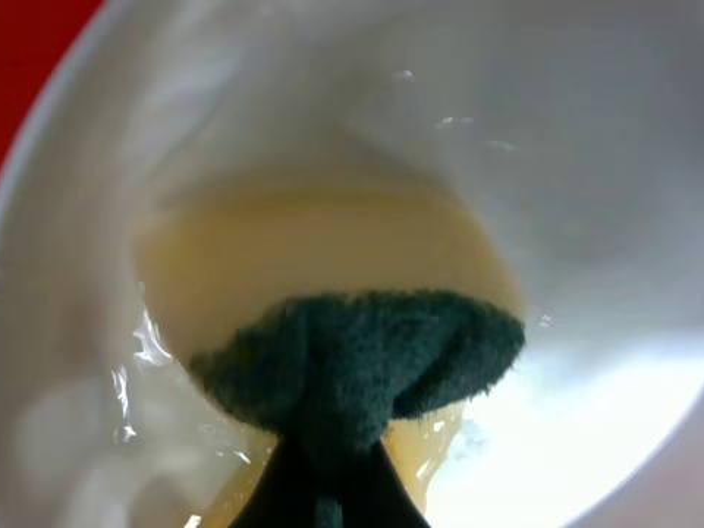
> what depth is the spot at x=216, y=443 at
9.5 cm
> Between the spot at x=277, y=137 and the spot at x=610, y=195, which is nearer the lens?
The spot at x=277, y=137
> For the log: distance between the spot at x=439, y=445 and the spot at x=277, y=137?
8.4 cm
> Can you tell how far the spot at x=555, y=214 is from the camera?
10.0 cm
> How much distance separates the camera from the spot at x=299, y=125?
7.8 cm
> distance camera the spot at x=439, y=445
11.8 cm
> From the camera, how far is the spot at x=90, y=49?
6.2 cm
